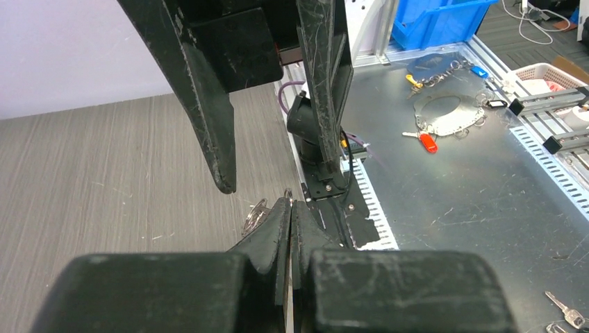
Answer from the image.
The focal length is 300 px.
please estimate depth for pixel column 212, row 26
Answer in a sentence.
=> The camera is 157 mm from pixel column 212, row 26.
Distance between pixel column 109, row 80 and pixel column 451, row 64 please
Tell me briefly.
=> Looks like 847 mm.
i need the depth for pixel column 555, row 39
Tell me briefly.
=> Estimated at 2292 mm.
Camera-to-pixel column 109, row 80 range? Answer in a sentence.
=> The camera is 700 mm from pixel column 109, row 80.
What distance separates pixel column 74, row 160 from the camera? Tell me briefly.
=> About 616 mm.
